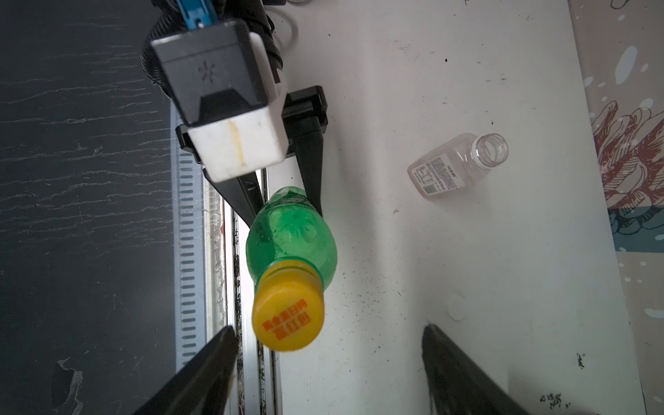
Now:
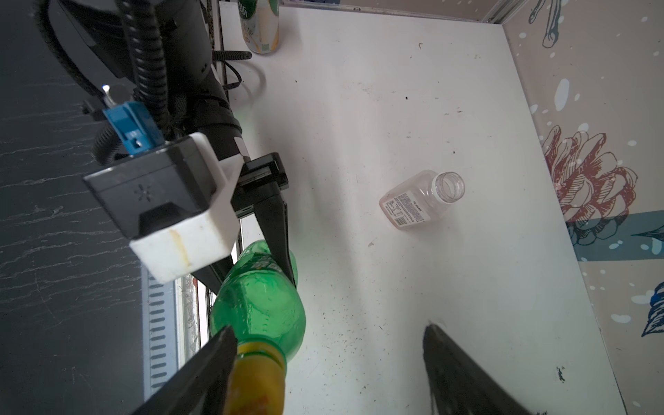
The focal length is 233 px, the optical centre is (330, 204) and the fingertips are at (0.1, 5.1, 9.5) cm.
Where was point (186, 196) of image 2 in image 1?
[248, 83]
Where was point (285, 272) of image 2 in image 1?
[318, 211]
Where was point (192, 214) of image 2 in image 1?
[252, 108]
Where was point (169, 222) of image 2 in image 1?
[229, 113]
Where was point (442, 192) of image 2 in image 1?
[483, 154]
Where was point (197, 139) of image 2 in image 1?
[254, 39]
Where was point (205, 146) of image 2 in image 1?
[261, 49]
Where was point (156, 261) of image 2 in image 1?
[213, 154]
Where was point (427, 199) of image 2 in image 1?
[464, 163]
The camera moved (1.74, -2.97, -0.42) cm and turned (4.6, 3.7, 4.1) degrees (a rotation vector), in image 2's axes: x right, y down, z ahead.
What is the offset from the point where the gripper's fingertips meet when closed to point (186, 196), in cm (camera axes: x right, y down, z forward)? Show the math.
In image 1: (248, 83)
Lens distortion: small, but non-square pixels can throw off triangulation
Depth ≈ 8.7 cm
Right of the camera = (x - centre x) × depth / focal length = (186 - 330) × 8.7 / 233 = -5.4 cm
Down from the camera = (y - centre y) × depth / focal length = (196 - 204) × 8.7 / 233 = -0.3 cm
Offset = (right, down, depth) - fingertips = (-5.4, -0.3, 8.7) - (0.1, 5.1, 9.5) = (-5.5, -5.4, -0.8) cm
Is that point where the fingertips would close? no
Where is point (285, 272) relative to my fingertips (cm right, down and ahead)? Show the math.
In image 1: (318, 211)
Lens distortion: small, but non-square pixels can throw off triangulation
Depth ≈ 17.7 cm
Right of the camera ≈ -3.4 cm
Down from the camera ≈ 4.8 cm
Offset = (right, down, depth) - fingertips = (-3.4, 4.8, 17.7) - (0.1, 5.1, 9.5) = (-3.5, -0.3, 8.2) cm
Is that point where the fingertips would close? no
